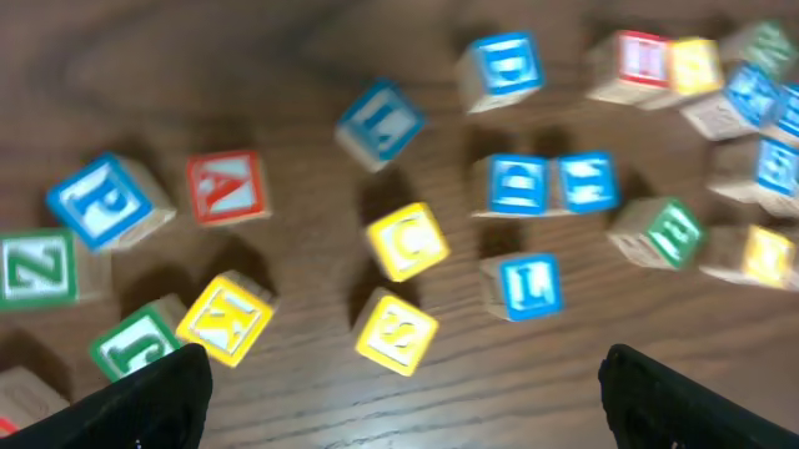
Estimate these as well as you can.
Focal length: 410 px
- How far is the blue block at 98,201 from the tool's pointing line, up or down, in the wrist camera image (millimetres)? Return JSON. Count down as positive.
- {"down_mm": -7}
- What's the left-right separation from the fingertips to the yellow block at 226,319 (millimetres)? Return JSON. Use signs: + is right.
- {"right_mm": -76}
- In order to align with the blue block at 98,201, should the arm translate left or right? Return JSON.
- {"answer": "left"}
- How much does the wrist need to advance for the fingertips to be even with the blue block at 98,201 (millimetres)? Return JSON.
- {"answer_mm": 83}
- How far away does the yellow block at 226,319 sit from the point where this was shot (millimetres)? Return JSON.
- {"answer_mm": 176}
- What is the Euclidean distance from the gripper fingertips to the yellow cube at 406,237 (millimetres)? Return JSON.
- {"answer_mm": 102}
